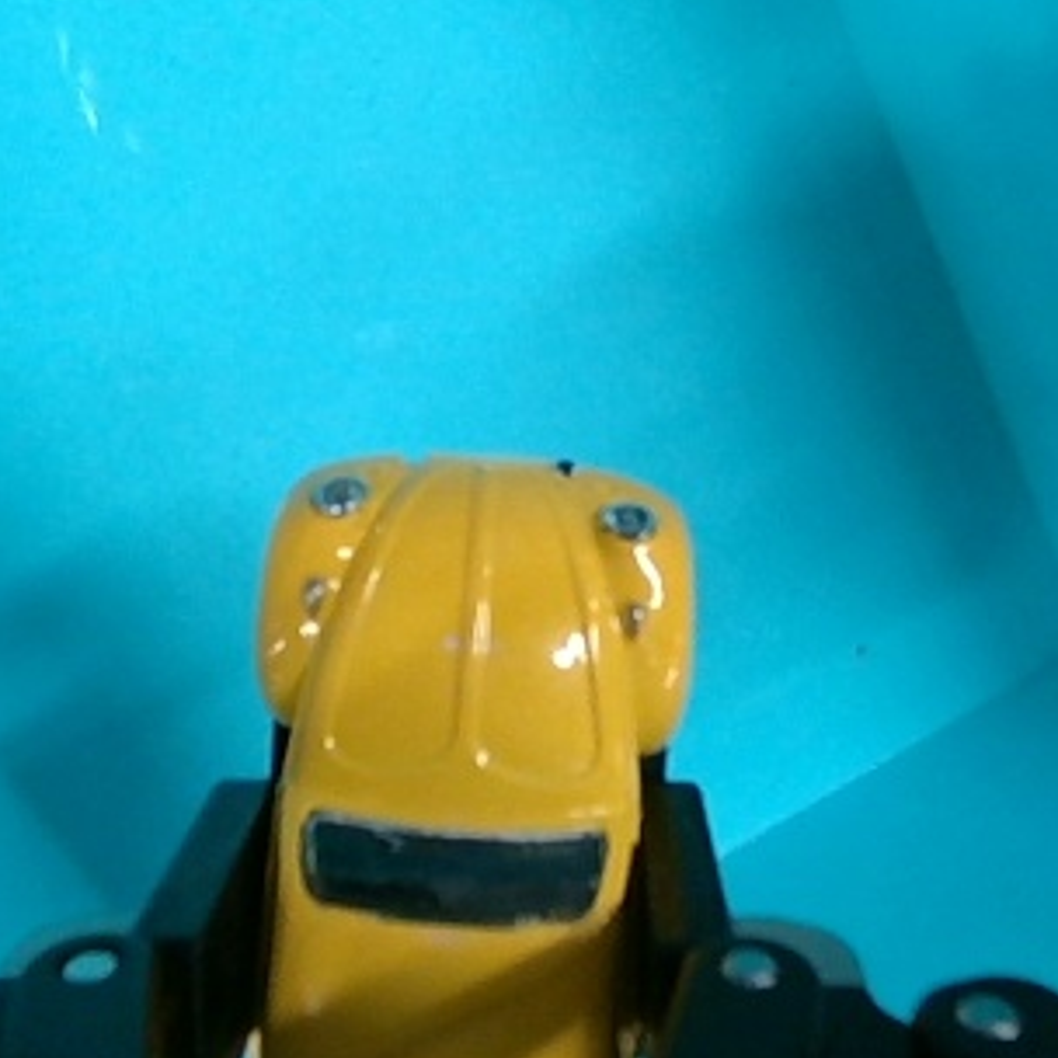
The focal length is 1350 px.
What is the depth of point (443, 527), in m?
0.141
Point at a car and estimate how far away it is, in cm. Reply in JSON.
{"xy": [478, 624], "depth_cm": 13.3}
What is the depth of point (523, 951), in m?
0.124
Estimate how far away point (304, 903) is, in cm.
12.7
